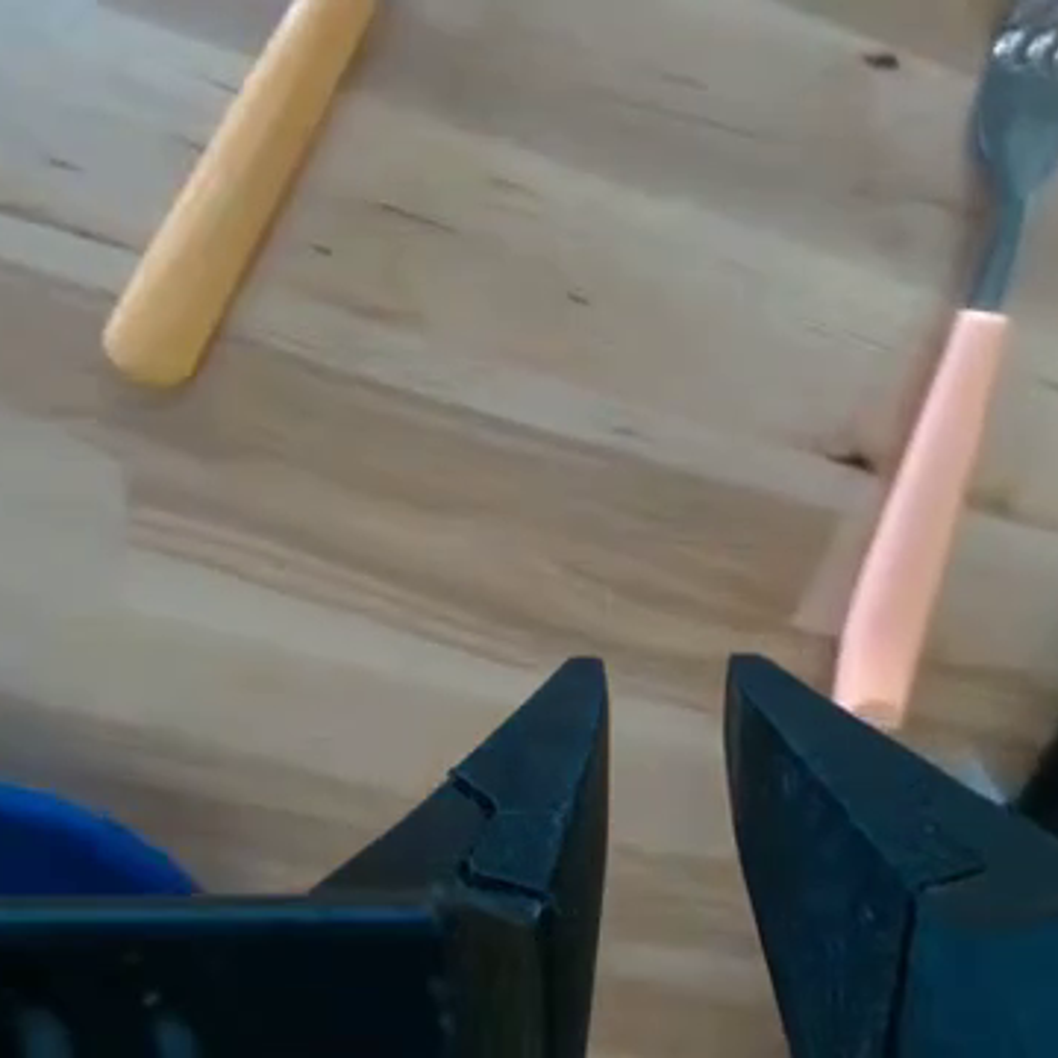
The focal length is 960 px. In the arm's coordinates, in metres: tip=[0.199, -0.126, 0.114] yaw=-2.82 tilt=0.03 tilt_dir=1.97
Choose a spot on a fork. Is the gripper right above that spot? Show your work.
Fork: pixel (1053, 45)
Going straight down, the gripper lands at: (628, 408)
Error right in the image ≈ 0.089 m
Error up in the image ≈ 0.079 m
Image right, in the arm's axes = (cos(yaw), sin(yaw)) = (cos(-2.82), sin(-2.82)) = (-0.949, -0.316)
Image up, in the arm's axes = (-sin(yaw), cos(yaw)) = (0.316, -0.949)
Move = error right × image right + error up × image up = 0.089 × (-0.949, -0.316) + 0.079 × (0.316, -0.949) = (-0.059, -0.103) m
New position = tip + move = (0.199, -0.126) + (-0.059, -0.103) = (0.140, -0.229) m
Length of the move = √((-0.059)² + (-0.103)²) = 0.119 m
Lined up (within 0.02 m)? 0.119 ≥ 0.02, so no
